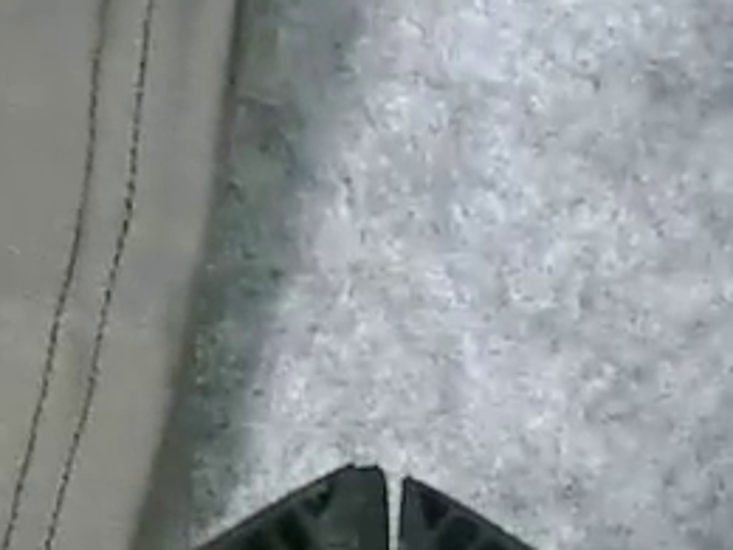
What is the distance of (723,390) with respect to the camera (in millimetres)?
207

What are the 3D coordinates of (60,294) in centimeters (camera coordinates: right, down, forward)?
(-4.8, 0.3, 20.8)

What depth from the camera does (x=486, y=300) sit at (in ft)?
0.67

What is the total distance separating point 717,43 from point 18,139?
0.11 meters

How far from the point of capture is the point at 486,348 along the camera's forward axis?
0.21 m

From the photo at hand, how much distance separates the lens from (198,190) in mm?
201

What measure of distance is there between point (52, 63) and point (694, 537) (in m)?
0.13

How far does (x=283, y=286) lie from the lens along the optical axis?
8.08 inches

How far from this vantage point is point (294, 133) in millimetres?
197

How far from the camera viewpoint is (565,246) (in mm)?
200

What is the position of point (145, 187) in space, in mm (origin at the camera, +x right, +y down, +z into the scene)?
(-34, -14, 201)

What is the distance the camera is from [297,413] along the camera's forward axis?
0.21 meters

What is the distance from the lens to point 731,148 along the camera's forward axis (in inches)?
7.64

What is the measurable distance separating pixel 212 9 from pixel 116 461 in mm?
77

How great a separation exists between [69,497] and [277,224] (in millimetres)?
61

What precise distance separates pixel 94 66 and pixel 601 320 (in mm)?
88

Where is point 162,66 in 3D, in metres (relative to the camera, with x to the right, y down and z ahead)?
(-0.030, -0.031, 0.195)

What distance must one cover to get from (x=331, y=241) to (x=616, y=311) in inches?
1.86
